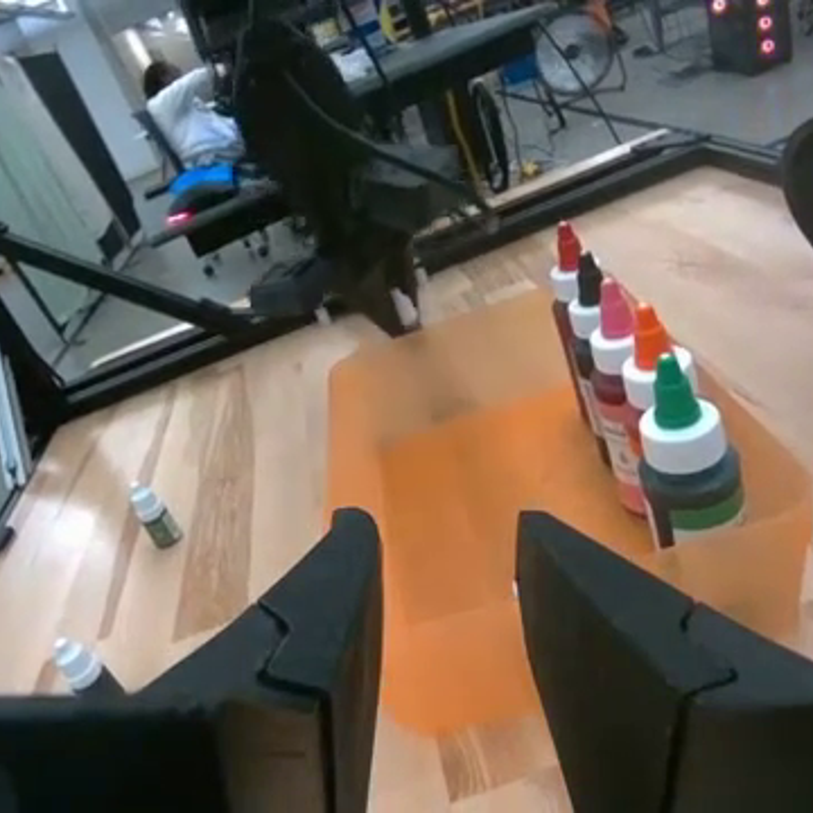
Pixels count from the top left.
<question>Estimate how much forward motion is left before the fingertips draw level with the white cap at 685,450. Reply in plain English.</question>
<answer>Only counting the approach direction, the white cap at 685,450 is forward of the fingertip plane by 13.0 cm.</answer>
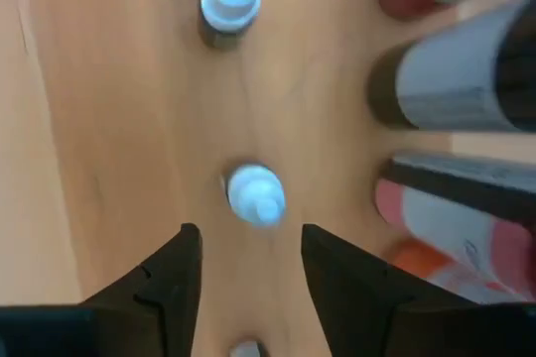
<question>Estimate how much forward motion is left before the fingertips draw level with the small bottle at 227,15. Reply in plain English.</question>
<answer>Only counting the approach direction, the small bottle at 227,15 is forward of the fingertip plane by 0.7 cm.</answer>
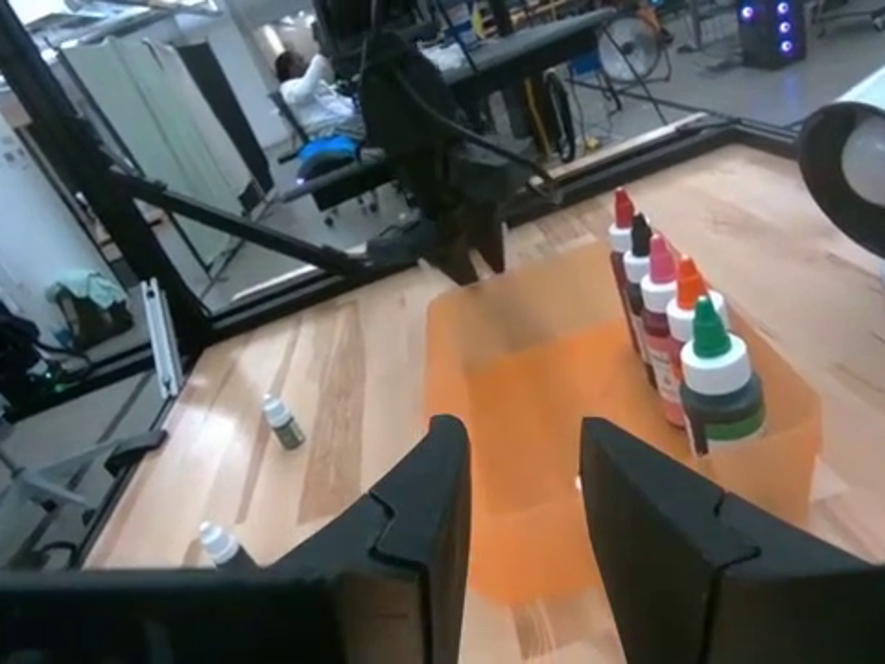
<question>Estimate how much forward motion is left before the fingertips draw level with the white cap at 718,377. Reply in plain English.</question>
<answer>Only counting the approach direction, the white cap at 718,377 is forward of the fingertip plane by 12.9 cm.</answer>
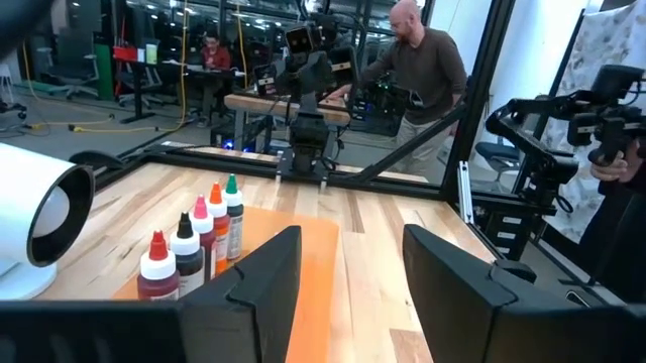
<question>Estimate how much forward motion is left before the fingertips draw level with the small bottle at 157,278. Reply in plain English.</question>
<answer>Only counting the approach direction, the small bottle at 157,278 is forward of the fingertip plane by 13.8 cm.</answer>
